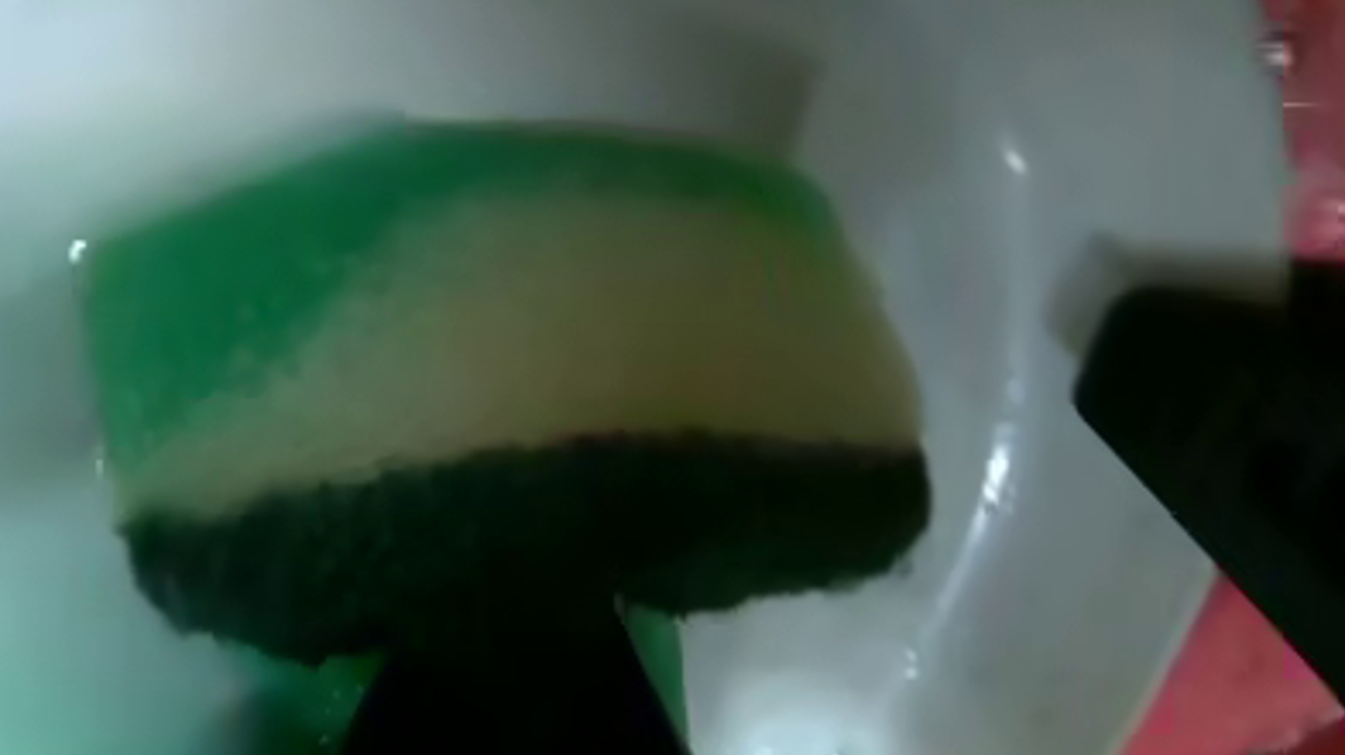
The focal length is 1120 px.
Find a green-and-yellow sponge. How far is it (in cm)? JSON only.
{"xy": [499, 379], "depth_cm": 7.2}
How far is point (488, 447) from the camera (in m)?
0.073
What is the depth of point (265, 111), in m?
0.069
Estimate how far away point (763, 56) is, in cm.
8.0
